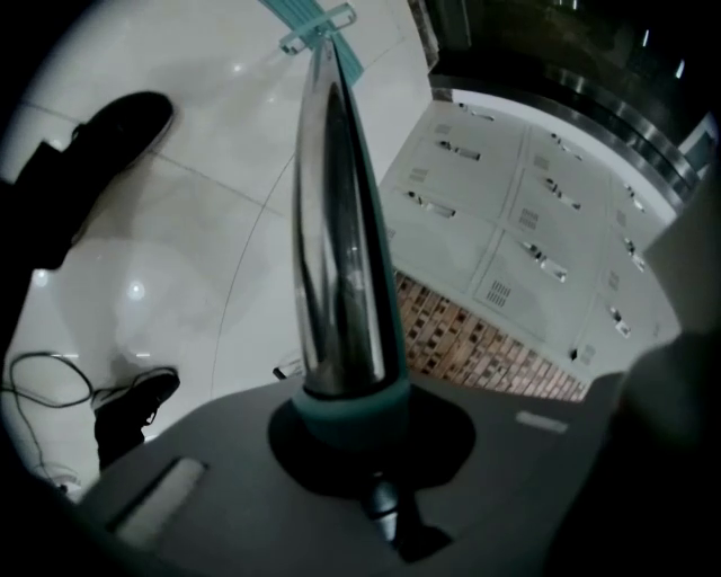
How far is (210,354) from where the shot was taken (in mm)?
374

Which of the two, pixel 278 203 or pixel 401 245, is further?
pixel 401 245

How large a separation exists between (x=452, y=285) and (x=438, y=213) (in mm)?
250

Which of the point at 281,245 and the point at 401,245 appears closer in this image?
the point at 281,245

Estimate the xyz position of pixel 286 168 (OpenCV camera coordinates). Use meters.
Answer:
(-0.171, -0.280, 0.334)

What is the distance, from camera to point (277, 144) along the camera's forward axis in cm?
28.7

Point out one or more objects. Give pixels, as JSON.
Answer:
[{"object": "mop pole", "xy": [337, 224]}]

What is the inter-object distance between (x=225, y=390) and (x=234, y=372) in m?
0.098

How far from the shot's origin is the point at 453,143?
0.509 m

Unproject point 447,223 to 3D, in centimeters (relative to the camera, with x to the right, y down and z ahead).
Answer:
(29.4, -21.3, 51.3)

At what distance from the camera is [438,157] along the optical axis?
1.744 ft

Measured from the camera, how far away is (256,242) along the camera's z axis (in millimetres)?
369

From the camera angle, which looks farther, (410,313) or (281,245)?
(410,313)

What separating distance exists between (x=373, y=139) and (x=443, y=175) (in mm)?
282

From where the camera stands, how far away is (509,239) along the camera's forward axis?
0.430 m

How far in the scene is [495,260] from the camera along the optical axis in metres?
0.447

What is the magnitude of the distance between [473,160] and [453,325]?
2.499 feet

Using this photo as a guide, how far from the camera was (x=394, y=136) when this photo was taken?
0.529 metres
